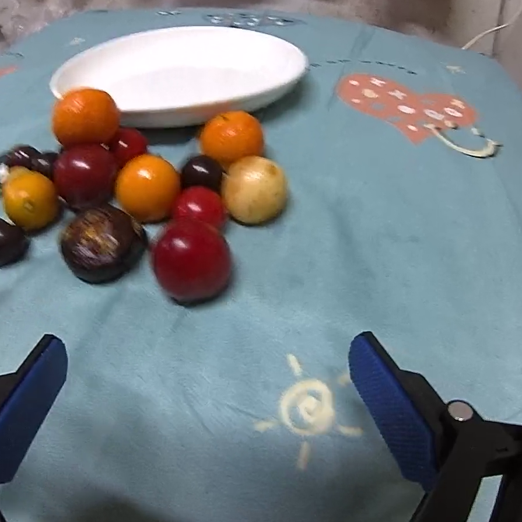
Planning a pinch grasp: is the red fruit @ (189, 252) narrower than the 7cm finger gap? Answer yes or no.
yes
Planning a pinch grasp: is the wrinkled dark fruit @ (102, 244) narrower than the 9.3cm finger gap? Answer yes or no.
yes
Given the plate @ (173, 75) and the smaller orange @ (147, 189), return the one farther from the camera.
the plate
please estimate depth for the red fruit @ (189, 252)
15.9cm
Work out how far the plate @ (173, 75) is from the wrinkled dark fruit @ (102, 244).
25.7cm
